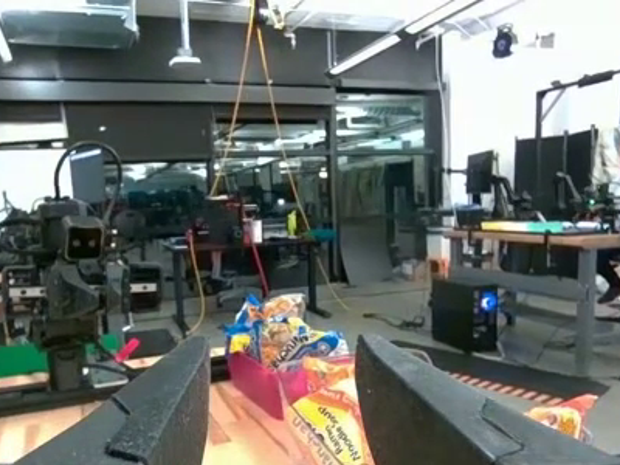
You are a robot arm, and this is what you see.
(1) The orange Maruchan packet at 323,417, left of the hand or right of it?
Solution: right
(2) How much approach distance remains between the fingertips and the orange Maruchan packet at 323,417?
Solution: 12.1 in
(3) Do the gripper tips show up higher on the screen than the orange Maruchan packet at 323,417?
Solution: yes
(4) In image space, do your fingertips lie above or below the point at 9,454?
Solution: above
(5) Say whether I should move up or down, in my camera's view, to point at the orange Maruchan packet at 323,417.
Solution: down
